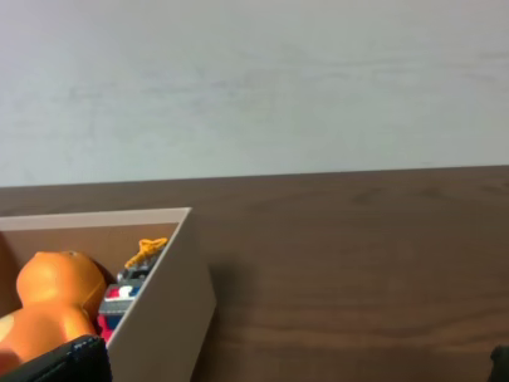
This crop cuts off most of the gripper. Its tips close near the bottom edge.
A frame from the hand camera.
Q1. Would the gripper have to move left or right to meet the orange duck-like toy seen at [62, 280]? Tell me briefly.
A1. Left, no doubt.

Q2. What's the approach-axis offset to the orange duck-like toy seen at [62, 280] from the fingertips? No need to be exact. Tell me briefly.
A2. Roughly 20 cm ahead of the tips.

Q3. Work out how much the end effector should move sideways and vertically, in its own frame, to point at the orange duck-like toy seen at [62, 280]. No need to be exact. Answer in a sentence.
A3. Move the gripper 19 cm to the left and 10 cm down.

